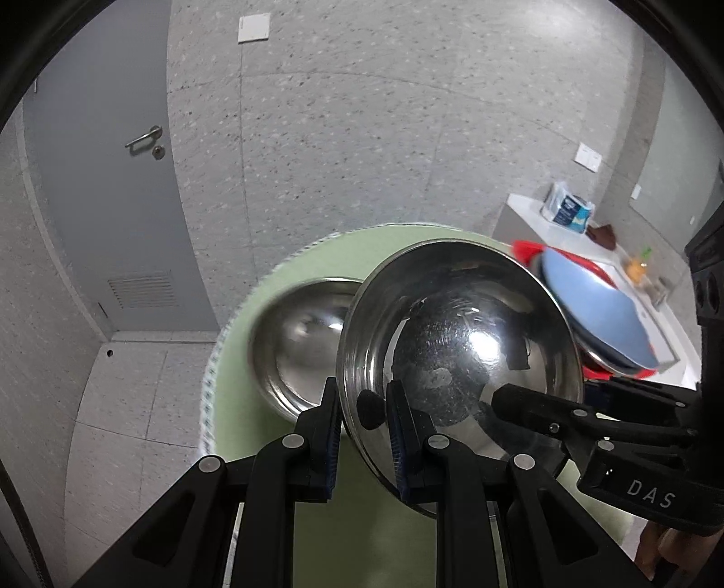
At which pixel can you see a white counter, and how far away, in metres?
(556, 231), 0.974 metres

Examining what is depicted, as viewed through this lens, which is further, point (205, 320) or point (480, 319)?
point (205, 320)

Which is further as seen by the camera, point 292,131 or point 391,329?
point 292,131

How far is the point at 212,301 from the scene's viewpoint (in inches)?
50.07

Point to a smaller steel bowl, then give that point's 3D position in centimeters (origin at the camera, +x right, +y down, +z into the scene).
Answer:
(294, 344), at (-5.1, 2.1, 20.6)

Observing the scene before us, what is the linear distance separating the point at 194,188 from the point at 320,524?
43.69 inches

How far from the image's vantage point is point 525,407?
0.130 metres

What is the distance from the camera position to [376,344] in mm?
153

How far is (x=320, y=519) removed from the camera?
185 mm

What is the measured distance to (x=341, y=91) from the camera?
0.710 metres

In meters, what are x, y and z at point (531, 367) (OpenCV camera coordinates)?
(0.114, 0.035, 0.168)

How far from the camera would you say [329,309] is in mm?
219

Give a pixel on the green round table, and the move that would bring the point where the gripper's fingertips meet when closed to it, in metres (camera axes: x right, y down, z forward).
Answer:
(317, 524), offset (-0.037, 0.132, 0.050)

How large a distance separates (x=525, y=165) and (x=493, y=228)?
1.138ft

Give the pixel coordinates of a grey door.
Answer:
[112,181]

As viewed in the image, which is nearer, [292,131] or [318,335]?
[318,335]

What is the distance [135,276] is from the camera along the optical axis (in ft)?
3.526

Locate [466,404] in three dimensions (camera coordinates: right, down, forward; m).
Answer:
(0.064, 0.055, 0.163)

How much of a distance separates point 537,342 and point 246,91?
1009 millimetres

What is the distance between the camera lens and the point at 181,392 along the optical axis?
3.874ft

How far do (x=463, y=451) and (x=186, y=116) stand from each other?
1111mm
